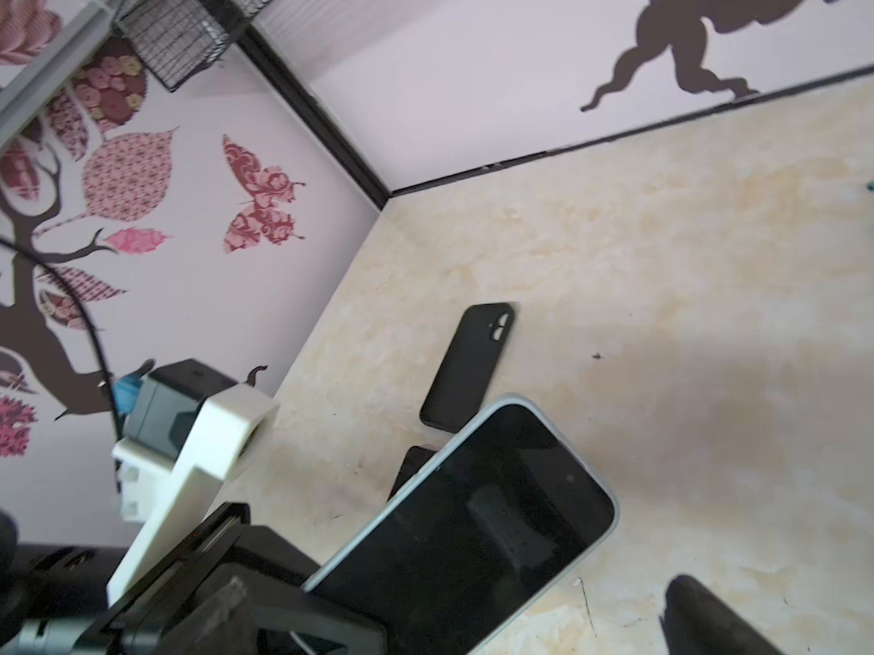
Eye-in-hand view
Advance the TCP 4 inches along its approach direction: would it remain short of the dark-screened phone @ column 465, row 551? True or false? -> False
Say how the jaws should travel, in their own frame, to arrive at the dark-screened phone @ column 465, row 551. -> 0.2 inches right; 2.6 inches down; 2.7 inches forward
